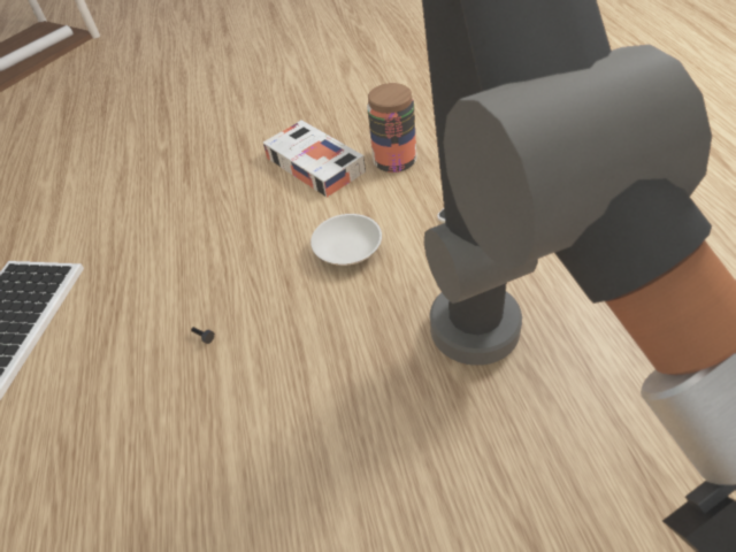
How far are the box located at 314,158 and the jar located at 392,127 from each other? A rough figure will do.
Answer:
15 centimeters
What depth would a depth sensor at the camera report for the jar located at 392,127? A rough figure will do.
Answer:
Its depth is about 94 centimeters.
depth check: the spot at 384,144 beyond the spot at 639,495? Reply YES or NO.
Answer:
YES.
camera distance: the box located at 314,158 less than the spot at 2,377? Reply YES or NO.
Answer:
NO.
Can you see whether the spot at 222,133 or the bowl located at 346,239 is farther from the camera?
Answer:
The spot at 222,133 is deeper.
